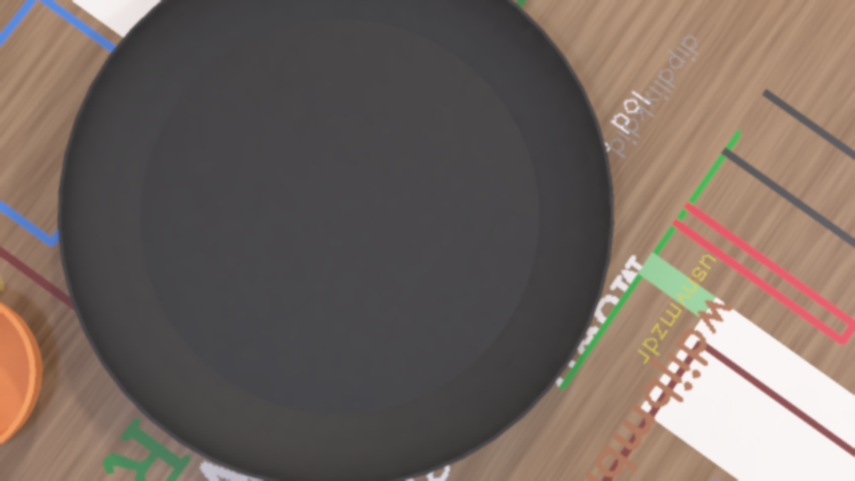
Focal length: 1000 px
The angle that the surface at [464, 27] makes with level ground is 29°.
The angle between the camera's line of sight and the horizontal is 84°.
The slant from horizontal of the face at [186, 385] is 29°.
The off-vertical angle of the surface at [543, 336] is 58°.
